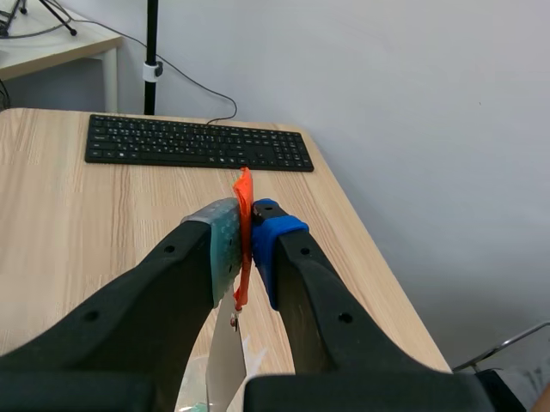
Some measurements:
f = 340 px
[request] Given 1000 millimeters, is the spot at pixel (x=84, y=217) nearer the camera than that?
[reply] Yes.
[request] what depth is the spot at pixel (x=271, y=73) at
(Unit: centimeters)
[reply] ~74.8 centimeters.
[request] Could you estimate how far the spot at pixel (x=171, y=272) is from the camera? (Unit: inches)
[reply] ~3.1 inches.
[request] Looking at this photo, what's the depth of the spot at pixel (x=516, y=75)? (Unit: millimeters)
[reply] ~583 millimeters.
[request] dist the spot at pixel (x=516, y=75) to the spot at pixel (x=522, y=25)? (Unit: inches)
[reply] ~3.2 inches.
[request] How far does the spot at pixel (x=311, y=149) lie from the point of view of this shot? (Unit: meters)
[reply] ~0.745 meters.
